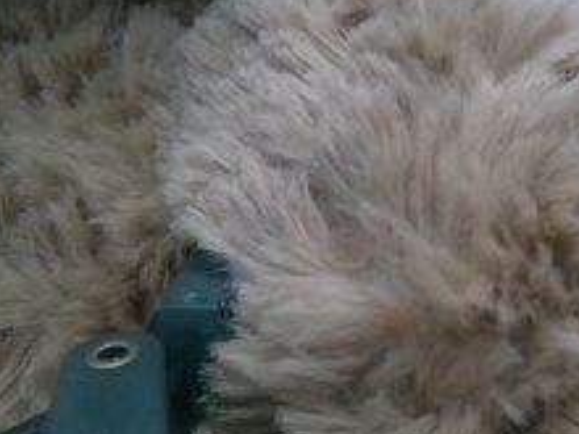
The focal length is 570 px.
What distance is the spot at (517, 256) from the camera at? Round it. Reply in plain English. It's about 7 cm away.
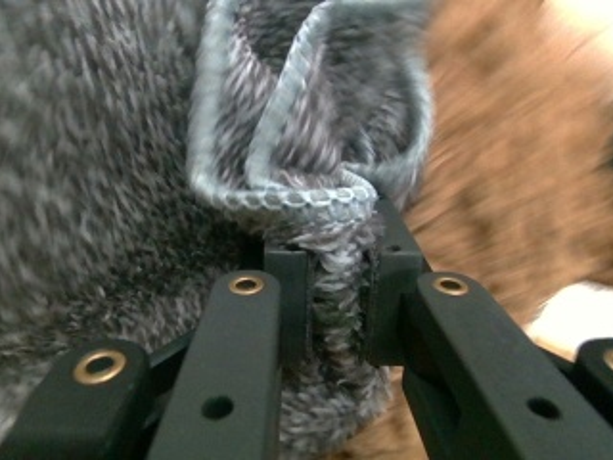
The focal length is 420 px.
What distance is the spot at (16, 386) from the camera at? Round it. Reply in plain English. It's about 10 cm away.
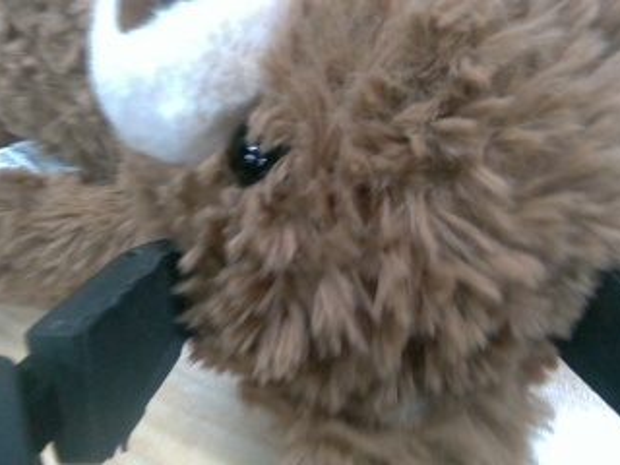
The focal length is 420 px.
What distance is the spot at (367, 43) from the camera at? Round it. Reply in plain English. It's about 6 cm away.
